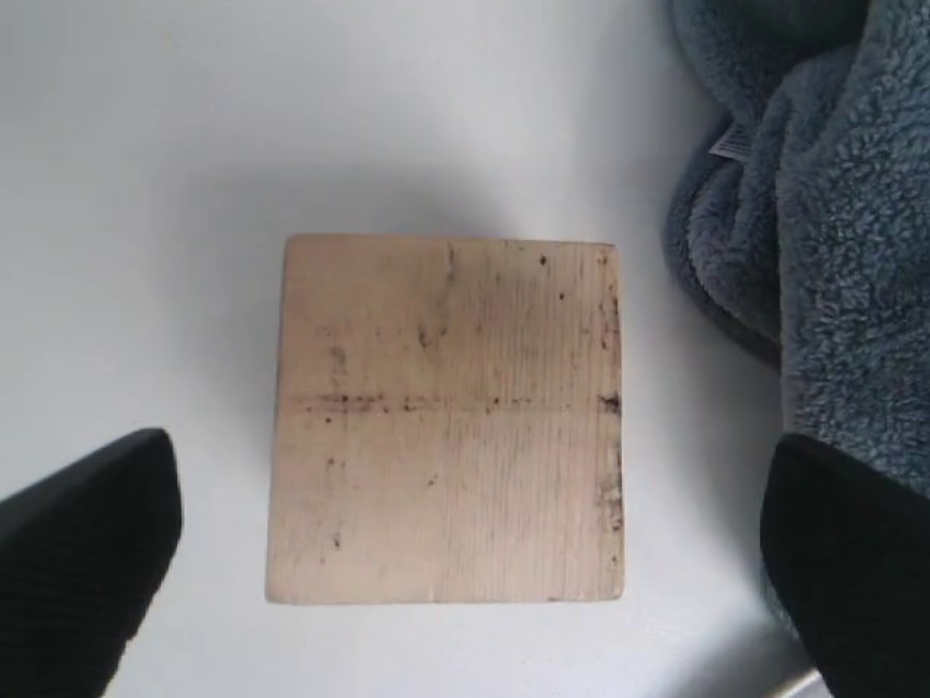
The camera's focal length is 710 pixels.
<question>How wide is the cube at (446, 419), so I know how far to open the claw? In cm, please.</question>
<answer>7.6 cm</answer>
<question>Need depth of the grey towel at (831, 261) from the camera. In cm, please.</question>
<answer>17.2 cm</answer>
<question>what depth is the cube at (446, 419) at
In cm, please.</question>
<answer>15.7 cm</answer>
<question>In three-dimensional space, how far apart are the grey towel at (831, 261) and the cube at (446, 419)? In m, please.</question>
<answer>0.099 m</answer>
